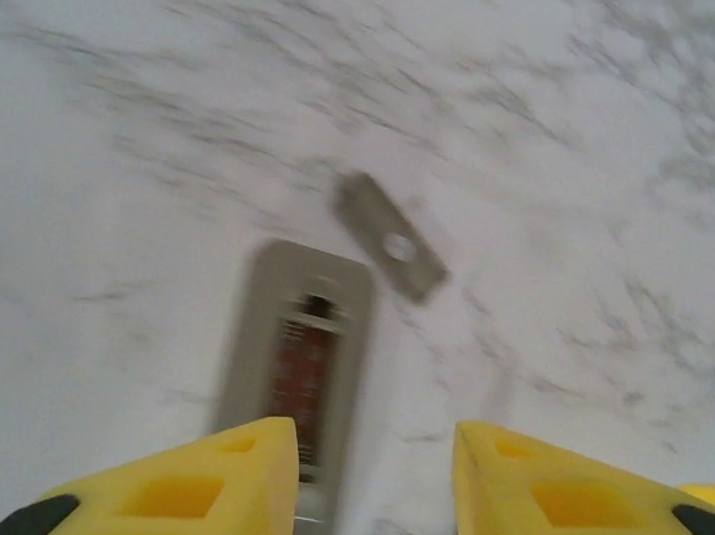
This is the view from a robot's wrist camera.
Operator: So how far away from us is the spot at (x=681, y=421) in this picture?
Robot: 26.8 centimetres
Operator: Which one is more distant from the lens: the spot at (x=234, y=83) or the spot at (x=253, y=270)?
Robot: the spot at (x=234, y=83)
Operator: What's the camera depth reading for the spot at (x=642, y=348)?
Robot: 26.7 centimetres
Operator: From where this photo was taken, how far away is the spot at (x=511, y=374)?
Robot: 23.2 centimetres
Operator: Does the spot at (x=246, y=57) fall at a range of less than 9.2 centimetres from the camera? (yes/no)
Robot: no
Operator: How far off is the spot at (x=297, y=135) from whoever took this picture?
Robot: 21.7 centimetres
